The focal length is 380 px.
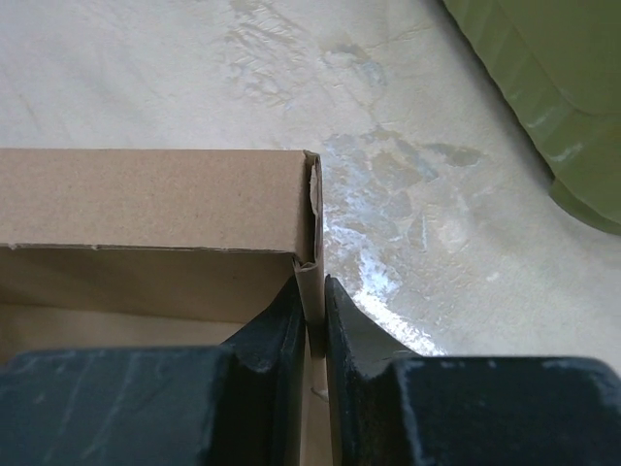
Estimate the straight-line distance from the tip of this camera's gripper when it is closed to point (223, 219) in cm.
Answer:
6.6

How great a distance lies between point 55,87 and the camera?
25.4 centimetres

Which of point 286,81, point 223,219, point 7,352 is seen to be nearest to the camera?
point 223,219

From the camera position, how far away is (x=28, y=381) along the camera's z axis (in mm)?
32

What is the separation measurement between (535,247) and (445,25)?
0.509 ft

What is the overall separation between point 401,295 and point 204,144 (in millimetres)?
149

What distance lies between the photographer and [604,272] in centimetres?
20.1

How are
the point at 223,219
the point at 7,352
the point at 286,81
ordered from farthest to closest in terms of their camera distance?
the point at 286,81
the point at 7,352
the point at 223,219

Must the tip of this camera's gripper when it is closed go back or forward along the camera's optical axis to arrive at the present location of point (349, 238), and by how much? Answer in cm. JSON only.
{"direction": "forward", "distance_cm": 6.5}

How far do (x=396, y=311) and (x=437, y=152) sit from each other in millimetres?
96

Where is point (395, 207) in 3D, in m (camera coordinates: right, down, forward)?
(0.044, -0.018, 0.218)

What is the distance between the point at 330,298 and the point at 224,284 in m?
0.048

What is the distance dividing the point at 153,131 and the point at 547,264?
245 millimetres

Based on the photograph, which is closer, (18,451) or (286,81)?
(18,451)

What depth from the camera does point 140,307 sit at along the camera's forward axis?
187 mm

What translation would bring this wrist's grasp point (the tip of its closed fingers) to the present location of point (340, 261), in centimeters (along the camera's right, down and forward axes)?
(1.3, -0.5, 6.2)

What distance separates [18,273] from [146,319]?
65mm

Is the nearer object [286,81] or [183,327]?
[183,327]

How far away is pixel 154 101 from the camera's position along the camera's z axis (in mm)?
247

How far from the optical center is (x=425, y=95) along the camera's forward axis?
0.236 m

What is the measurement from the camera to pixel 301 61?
0.248 metres

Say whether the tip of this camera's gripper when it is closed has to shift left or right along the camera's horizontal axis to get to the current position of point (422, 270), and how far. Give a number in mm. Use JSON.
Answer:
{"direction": "right", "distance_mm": 58}

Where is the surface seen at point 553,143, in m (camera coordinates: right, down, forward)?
(0.114, -0.046, 0.183)

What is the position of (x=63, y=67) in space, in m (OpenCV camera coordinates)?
(-0.174, -0.117, 0.258)

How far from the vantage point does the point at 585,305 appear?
197mm

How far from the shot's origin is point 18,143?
0.244m
